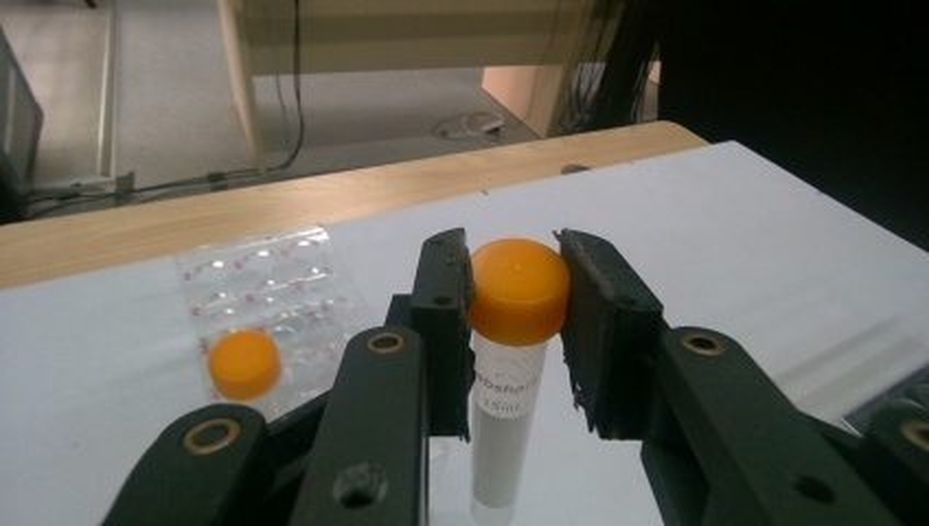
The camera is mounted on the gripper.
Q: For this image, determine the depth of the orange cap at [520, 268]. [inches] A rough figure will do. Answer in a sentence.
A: The camera's distance to the orange cap at [520, 268] comes out to 4 inches.
